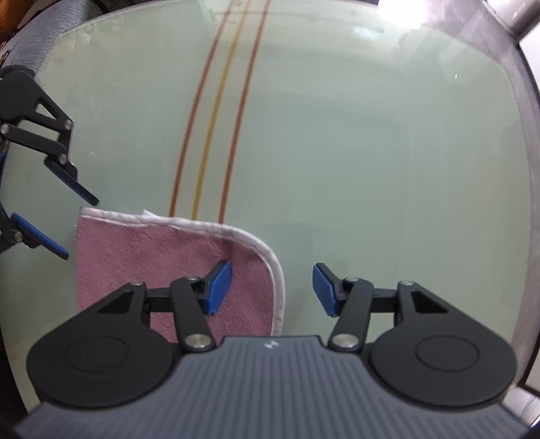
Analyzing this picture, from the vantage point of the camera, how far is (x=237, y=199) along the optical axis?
0.622 feet

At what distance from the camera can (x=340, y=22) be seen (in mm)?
202

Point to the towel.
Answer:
[152,256]

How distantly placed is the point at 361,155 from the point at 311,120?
5.0cm

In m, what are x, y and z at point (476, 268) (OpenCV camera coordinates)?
(0.192, 0.053, 0.175)

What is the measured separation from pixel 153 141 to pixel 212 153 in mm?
59

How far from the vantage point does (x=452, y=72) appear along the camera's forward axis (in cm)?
19.3

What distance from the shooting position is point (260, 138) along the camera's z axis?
0.193 metres

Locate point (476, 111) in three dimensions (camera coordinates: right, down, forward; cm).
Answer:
(22.1, -11.0, 18.9)

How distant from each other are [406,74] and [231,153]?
0.187 metres

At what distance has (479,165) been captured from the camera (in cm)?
18.4

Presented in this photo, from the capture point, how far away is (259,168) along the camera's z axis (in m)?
0.191

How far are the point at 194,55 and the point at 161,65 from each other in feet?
0.117

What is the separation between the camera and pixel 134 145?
0.197 m

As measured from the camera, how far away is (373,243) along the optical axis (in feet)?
0.602
